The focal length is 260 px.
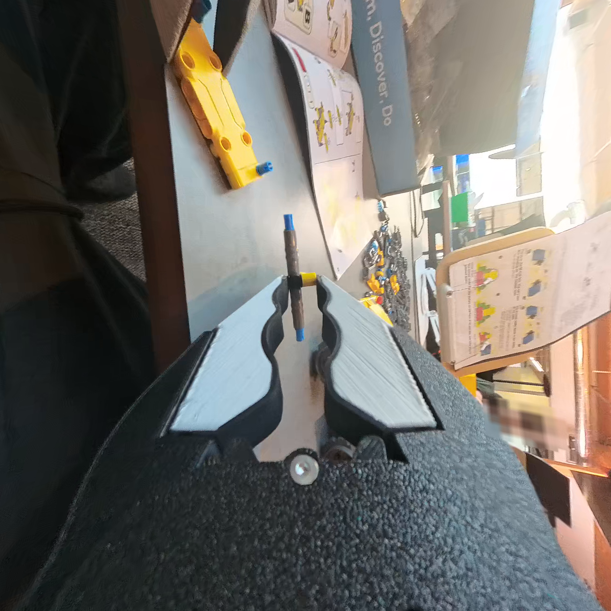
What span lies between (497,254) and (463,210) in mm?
1584

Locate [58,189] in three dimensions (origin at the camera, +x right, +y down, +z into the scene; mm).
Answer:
(-150, -70, 156)

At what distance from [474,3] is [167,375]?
18.79 inches

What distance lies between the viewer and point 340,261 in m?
0.252

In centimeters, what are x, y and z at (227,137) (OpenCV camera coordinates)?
(-3.8, -8.2, 12.6)

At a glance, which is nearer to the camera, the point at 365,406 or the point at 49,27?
the point at 365,406

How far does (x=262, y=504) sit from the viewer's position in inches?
1.83

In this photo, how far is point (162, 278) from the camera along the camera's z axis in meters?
0.120

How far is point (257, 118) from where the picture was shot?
157 mm

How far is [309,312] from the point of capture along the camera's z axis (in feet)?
0.670

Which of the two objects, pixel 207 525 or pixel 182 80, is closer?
pixel 207 525

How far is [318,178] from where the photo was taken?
0.213 m

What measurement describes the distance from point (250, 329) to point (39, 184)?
0.157 meters

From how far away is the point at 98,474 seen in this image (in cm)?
5.4

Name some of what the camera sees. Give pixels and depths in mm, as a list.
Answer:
- small yellow connector (309,279): 142 mm
- blue-grey box (383,99): 307 mm
- dark grey axle (292,251): 137 mm

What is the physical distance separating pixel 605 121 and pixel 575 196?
1128 millimetres

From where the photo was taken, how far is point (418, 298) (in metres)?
0.644

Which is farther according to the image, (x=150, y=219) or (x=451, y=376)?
(x=150, y=219)
